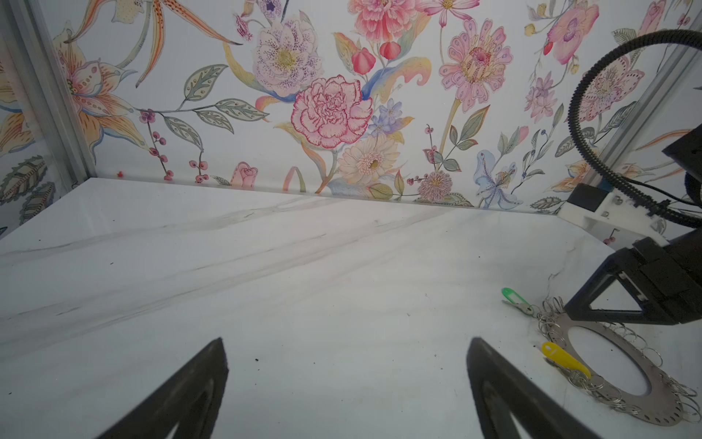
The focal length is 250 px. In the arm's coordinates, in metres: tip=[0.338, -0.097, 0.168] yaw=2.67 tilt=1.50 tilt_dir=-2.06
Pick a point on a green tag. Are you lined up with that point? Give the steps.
Green tag: at (511, 295)
Where the gripper would land if lowered vertically: below the image
Error right in the image ≈ 0.301 m
Error up in the image ≈ 0.215 m
Image right, in the arm's axes = (cos(yaw), sin(yaw)) = (cos(2.67), sin(2.67)) = (-0.891, 0.454)
Image up, in the arm's axes = (-sin(yaw), cos(yaw)) = (-0.454, -0.891)
Move = error right · image right + error up · image up = 0.301 · (-0.891, 0.454) + 0.215 · (-0.454, -0.891) = (-0.366, -0.055) m
Goal = tip + move = (0.338, -0.097) + (-0.366, -0.055) = (-0.028, -0.152) m
Length of the move = √((-0.366)² + (-0.055)²) = 0.370 m
Lined up (within 0.02 m)? 0.370 ≥ 0.02, so no
